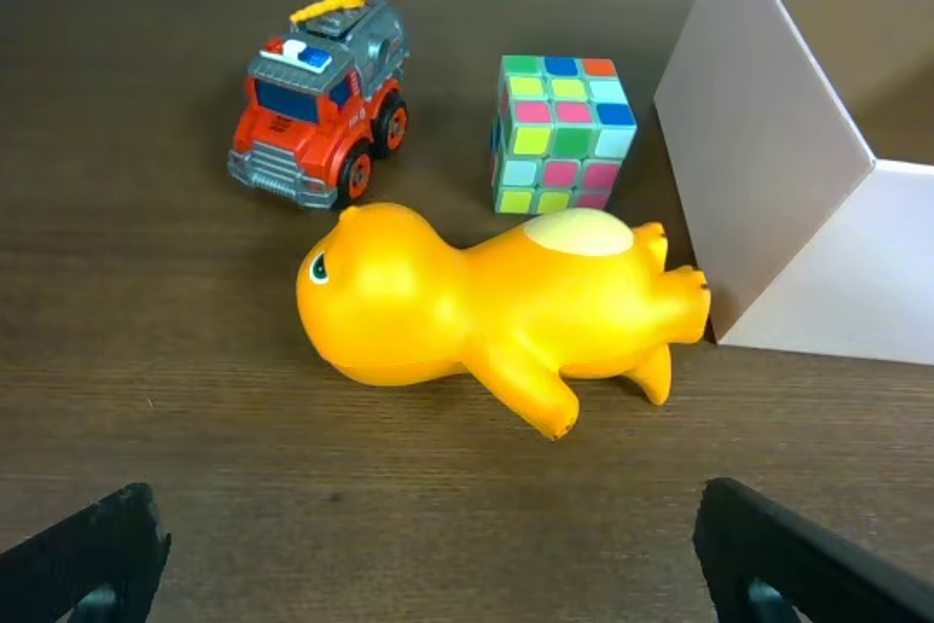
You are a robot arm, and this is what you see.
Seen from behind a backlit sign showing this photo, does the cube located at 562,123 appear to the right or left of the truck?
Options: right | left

left

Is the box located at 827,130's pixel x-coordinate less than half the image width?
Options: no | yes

no

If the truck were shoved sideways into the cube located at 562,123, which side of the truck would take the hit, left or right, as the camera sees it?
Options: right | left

right

